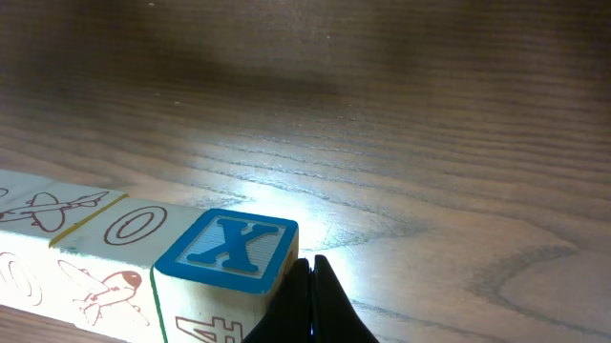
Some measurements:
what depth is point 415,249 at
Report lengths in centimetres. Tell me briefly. 19.0 centimeters.
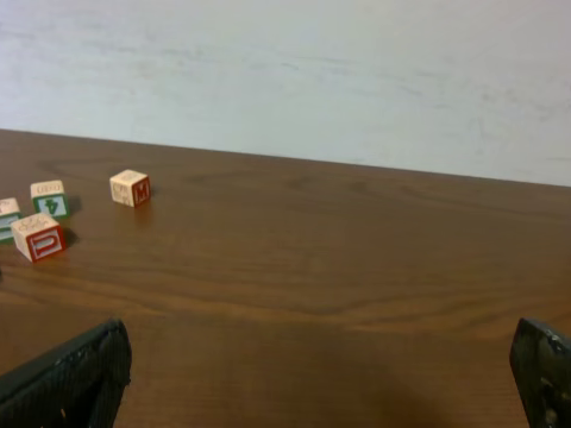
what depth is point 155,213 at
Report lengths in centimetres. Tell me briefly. 45.2 centimeters.
